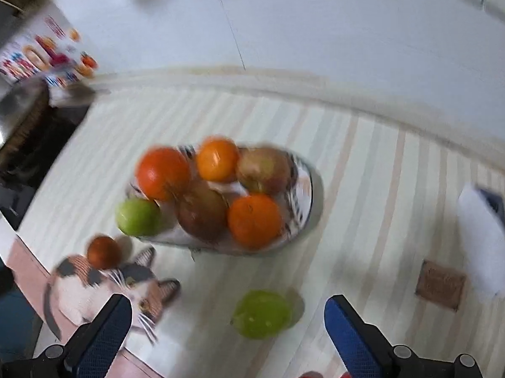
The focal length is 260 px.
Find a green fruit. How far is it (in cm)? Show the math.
Pixel: (262, 315)
Opposite edges: (235, 308), (290, 322)
Span in the image = √((290 - 235)² + (322 - 308)²) = 57 px
Actual span ≈ 5.8 cm
Depth = focal length · actual span / span in the image = 260 · 5.8 / 57 = 26.5 cm
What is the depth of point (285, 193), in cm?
33.0
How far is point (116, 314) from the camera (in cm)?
9.5
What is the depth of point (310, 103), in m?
0.387
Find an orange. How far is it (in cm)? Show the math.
Pixel: (255, 220)
Opposite edges: (243, 196), (267, 244)
Span in the image = √((267 - 243)² + (244 - 196)²) = 54 px
Actual span ≈ 6.0 cm
Depth = focal length · actual span / span in the image = 260 · 6.0 / 54 = 28.9 cm
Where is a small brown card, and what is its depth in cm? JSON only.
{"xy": [440, 284], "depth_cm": 23.4}
